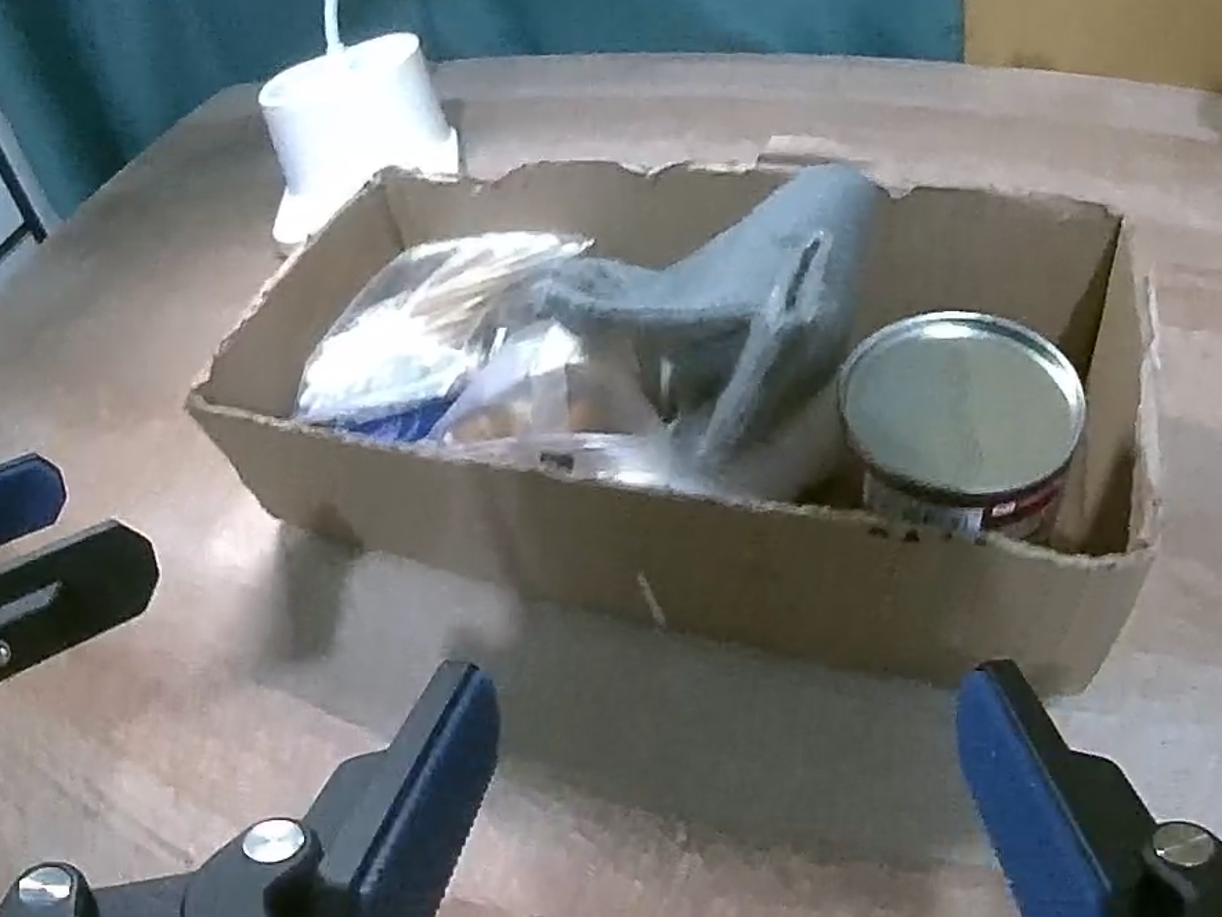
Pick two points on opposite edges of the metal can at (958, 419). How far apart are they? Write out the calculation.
Actual size: about 5.3 cm
Endpoints: (838, 393), (1077, 446)
Apparent size = sqrt((1077 - 838)^2 + (446 - 393)^2) = 245 px
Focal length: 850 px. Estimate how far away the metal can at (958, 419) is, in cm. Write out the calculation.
Depth = focal length * actual size / apparent size = 850 * 5.3 / 245 = 18.4 cm
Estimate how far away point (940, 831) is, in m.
0.18
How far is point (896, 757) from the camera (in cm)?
19.4
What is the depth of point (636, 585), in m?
0.21
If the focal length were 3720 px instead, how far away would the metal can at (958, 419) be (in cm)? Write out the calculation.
Depth = focal length * actual size / apparent size = 3720 * 5.3 / 245 = 80.5 cm
